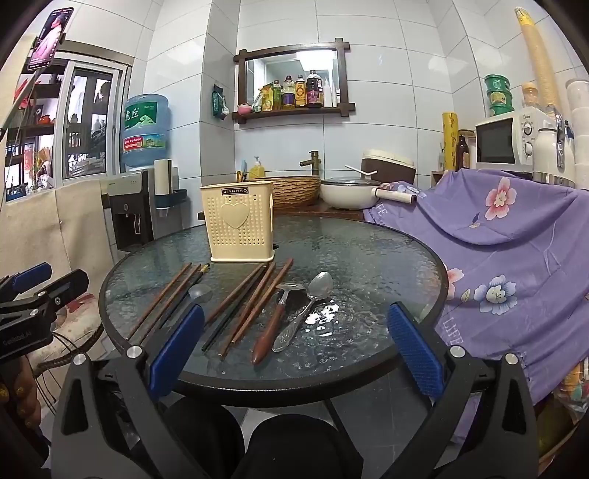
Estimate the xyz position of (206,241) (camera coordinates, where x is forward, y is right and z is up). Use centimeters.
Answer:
(60.0, -24.6, -1.2)

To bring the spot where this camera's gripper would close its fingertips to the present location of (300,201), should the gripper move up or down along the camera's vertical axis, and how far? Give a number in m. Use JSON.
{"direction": "up", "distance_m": 0.207}

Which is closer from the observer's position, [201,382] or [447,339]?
[201,382]

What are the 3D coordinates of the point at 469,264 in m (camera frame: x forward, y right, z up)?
(0.548, 0.544, -0.082)

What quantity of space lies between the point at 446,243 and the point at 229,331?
0.73 meters

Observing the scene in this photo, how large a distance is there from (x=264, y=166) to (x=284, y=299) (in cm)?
125.7

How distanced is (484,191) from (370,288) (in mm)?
731

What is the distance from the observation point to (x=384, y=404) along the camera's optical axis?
2.161 ft

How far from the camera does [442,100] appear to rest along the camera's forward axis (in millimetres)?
1037

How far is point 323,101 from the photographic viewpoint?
1.14 m

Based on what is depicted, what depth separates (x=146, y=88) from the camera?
0.99 meters

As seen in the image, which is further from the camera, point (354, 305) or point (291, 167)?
point (291, 167)

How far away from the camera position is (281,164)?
4.540ft

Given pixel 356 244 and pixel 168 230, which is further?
pixel 168 230

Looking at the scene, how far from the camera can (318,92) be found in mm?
1108

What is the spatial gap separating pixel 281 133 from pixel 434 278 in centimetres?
127.3

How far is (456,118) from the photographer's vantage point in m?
0.91

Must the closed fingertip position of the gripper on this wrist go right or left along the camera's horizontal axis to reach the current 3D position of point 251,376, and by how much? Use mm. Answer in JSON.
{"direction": "left", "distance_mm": 41}

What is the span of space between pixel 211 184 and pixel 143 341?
109.9 cm

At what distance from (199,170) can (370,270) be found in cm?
101.4

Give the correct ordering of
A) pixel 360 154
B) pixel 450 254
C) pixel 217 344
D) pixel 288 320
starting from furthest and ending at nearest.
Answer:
1. pixel 360 154
2. pixel 450 254
3. pixel 288 320
4. pixel 217 344

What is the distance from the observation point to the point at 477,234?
56.8cm

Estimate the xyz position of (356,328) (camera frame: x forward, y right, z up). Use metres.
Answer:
(0.247, 0.073, -0.107)

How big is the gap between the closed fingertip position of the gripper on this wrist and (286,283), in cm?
21.8

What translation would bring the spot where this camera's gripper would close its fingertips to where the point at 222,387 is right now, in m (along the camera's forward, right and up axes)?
(0.032, -0.065, -0.096)

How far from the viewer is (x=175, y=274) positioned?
395mm

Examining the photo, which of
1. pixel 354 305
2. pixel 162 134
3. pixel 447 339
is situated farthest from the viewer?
pixel 162 134
